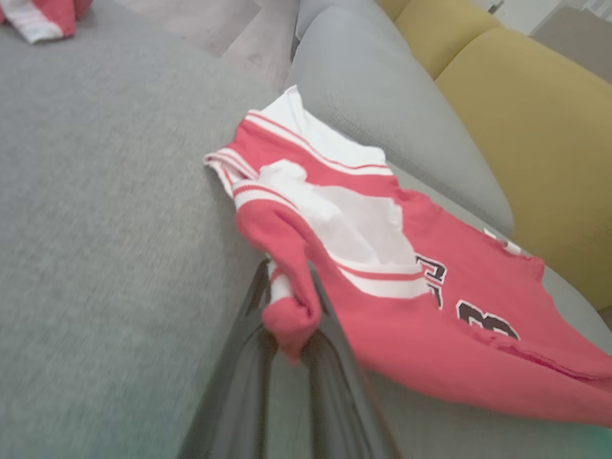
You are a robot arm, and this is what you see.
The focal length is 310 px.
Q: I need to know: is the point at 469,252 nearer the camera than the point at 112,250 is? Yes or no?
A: No.
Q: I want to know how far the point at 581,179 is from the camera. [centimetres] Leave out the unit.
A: 72.2
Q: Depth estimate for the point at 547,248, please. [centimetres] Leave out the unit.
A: 72.6
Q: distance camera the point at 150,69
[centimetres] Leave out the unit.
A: 24.4
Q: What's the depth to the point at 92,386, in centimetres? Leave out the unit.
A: 10.7
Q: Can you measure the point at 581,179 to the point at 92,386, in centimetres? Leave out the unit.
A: 94.6
